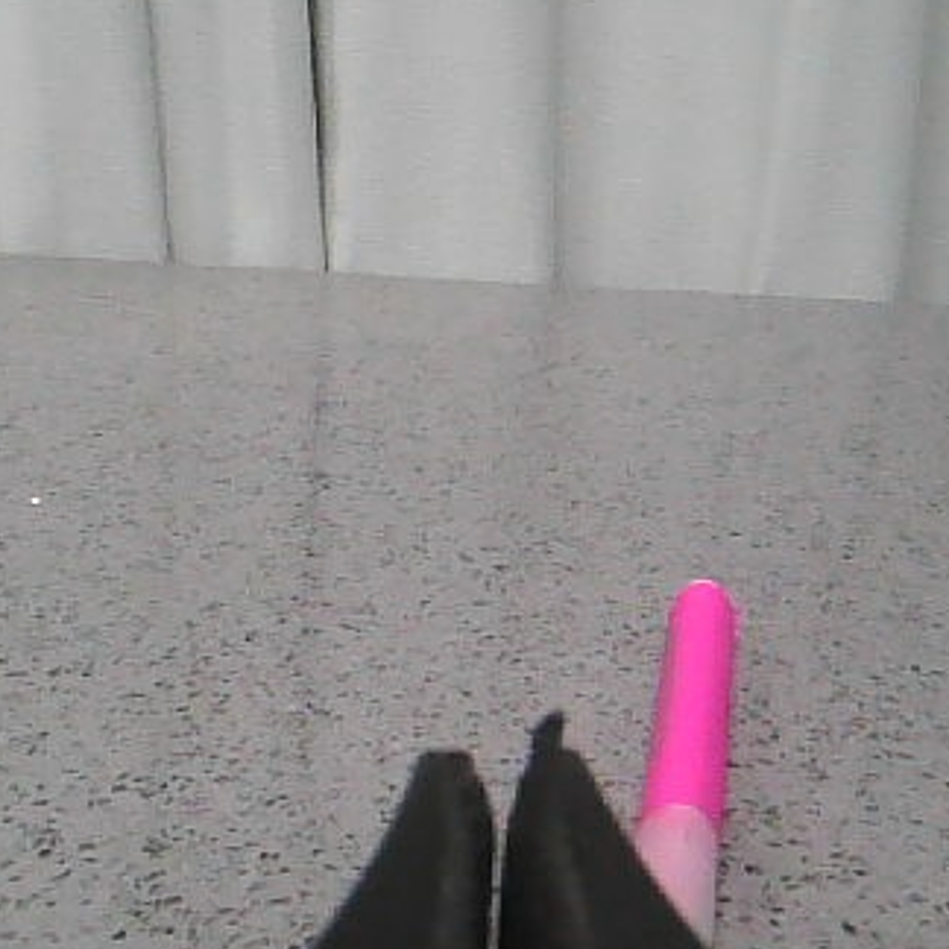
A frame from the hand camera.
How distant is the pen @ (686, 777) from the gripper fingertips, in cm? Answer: 16.4
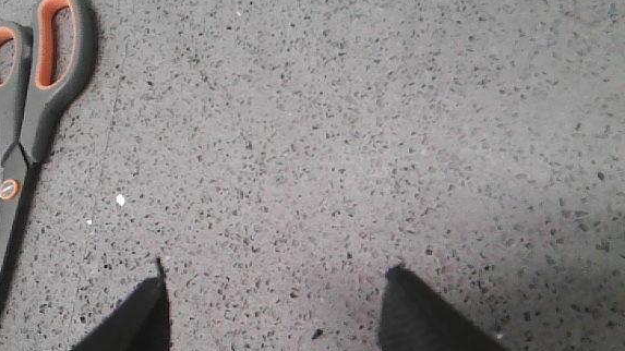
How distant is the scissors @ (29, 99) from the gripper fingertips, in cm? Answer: 22.5
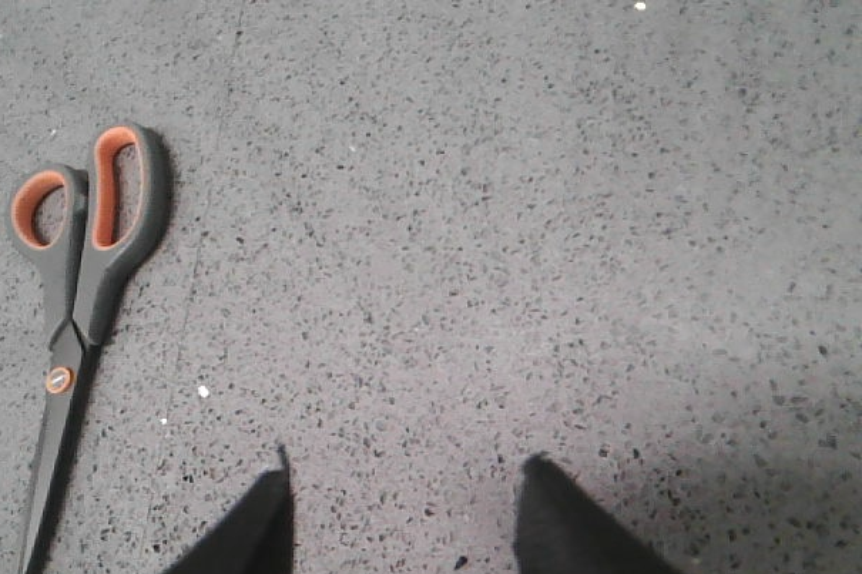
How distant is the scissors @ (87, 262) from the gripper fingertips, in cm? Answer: 22.6
